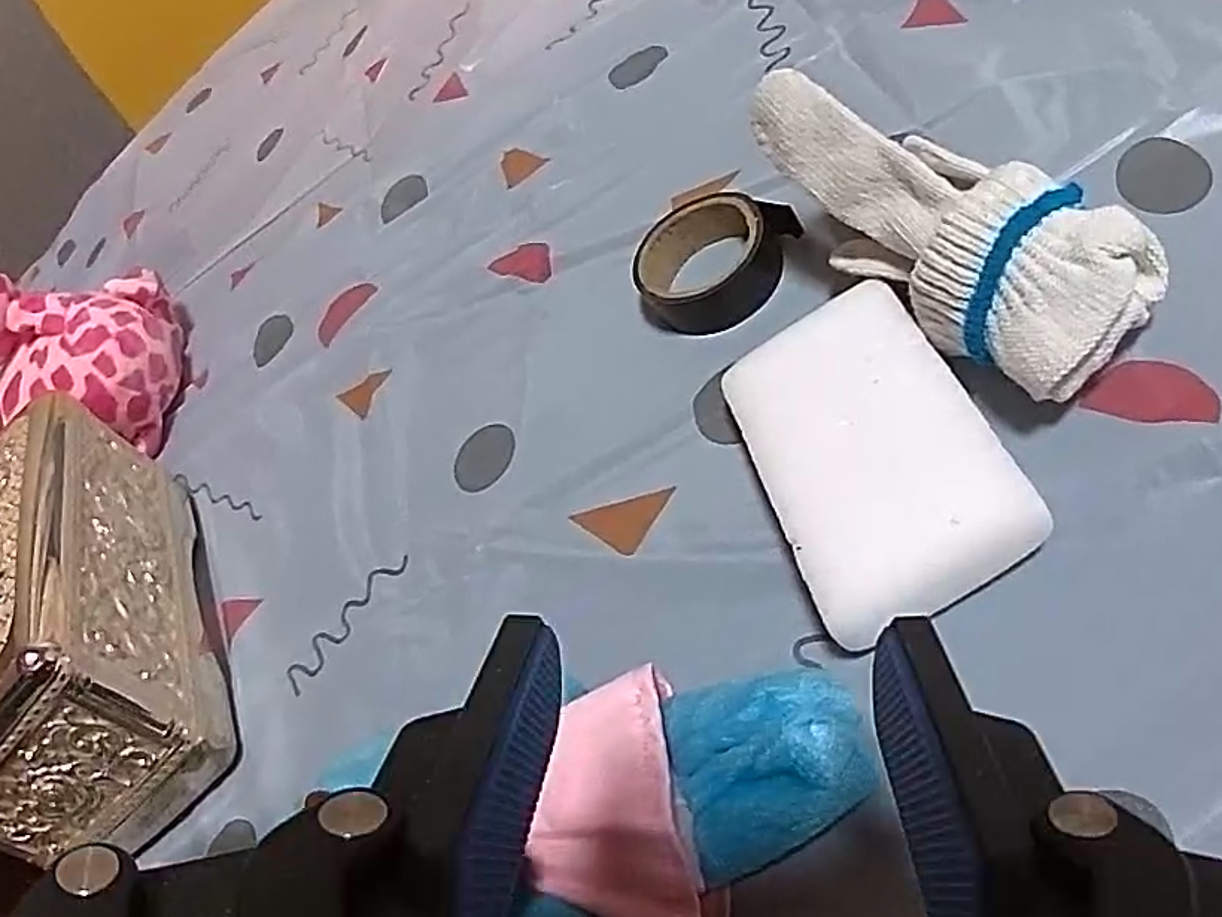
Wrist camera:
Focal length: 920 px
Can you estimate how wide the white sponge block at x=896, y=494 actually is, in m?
Roughly 0.057 m.
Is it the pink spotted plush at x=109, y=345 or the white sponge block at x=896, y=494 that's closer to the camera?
The white sponge block is closer to the camera.
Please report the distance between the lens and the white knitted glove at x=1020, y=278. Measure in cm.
21.2 cm.
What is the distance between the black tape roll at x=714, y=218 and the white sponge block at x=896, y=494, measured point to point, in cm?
Best guess: 14.3 cm.
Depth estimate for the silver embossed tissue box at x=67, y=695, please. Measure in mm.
Maybe 232 mm.
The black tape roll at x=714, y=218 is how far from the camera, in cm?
It's about 32.0 cm away.
